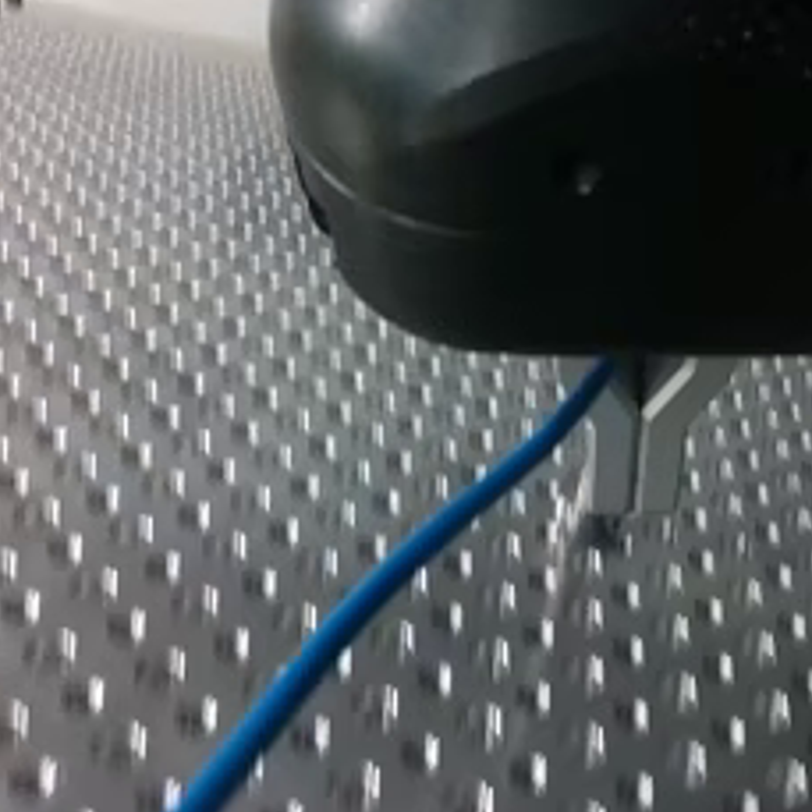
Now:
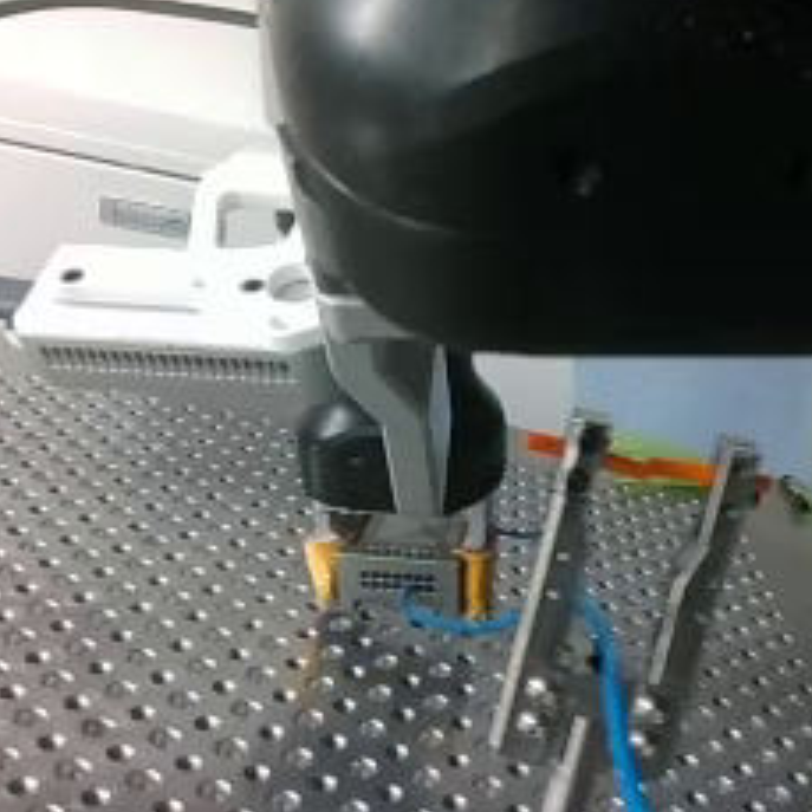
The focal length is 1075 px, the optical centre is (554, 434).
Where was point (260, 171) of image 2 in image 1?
out of view
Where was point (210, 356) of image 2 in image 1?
out of view
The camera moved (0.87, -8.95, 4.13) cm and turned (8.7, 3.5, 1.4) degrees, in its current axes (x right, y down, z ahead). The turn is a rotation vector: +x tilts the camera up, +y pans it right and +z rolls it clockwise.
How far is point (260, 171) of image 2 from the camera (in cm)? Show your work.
Match in image 1: out of view, so can't triangulate
Depth by eye ≈ 29.1 cm
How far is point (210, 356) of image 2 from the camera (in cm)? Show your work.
Match in image 1: out of view, so can't triangulate
Depth by eye ≈ 26.0 cm
